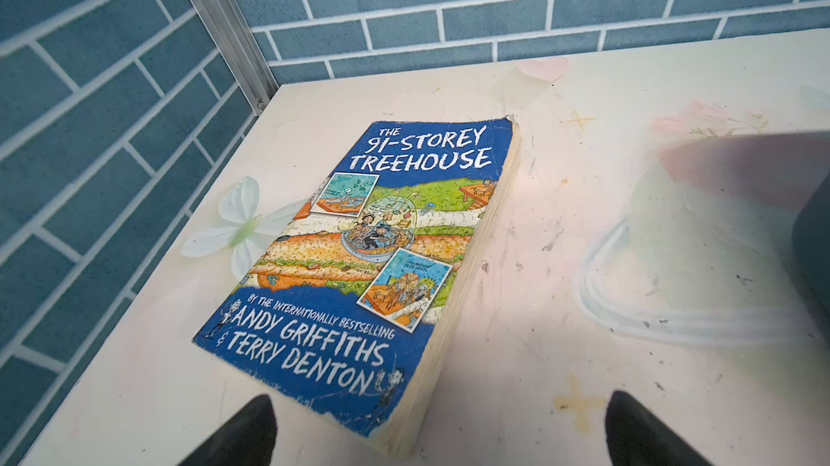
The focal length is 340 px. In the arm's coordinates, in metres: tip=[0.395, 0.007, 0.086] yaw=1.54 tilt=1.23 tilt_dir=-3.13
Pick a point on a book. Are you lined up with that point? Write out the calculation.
Book: at (335, 321)
Going straight down, the gripper lands at: (462, 451)
Error right in the picture ≈ -0.061 m
Error up in the picture ≈ 0.048 m
Picture right, in the arm's axes = (cos(yaw), sin(yaw)) = (cos(1.54), sin(1.54)) = (0.031, 1.000)
Picture up, in the arm's axes = (-sin(yaw), cos(yaw)) = (-1.000, 0.031)
Move = error right * picture right + error up * picture up = -0.061 * (0.031, 1.000) + 0.048 * (-1.000, 0.031) = (-0.050, -0.060) m
Goal = tip + move = (0.395, 0.007) + (-0.050, -0.060) = (0.345, -0.053) m
Length of the move = sqrt((-0.050)^2 + (-0.060)^2) = 0.078 m
Lined up (within 0.02 m)? 0.078 >= 0.02, so no
